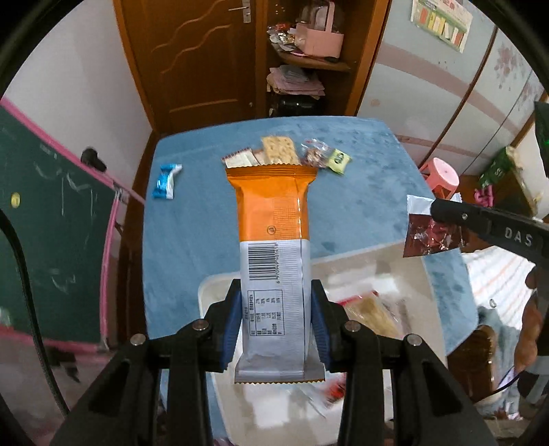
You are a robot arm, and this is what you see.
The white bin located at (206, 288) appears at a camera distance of 23.8cm.
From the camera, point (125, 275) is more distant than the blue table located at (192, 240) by 57.3cm.
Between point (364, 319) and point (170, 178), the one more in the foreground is point (364, 319).
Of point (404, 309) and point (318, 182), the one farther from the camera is point (318, 182).
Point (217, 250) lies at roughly 34.4cm from the camera.
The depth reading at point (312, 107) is 103.9cm.
